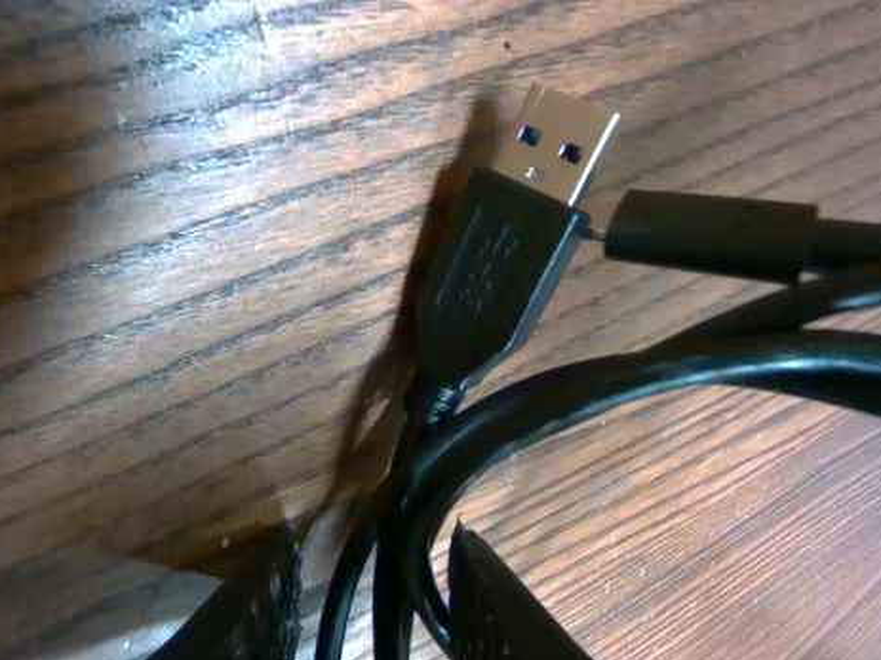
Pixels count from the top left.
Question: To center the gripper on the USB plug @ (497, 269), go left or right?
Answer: Right.

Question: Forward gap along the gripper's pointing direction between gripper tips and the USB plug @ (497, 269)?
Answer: 1cm.

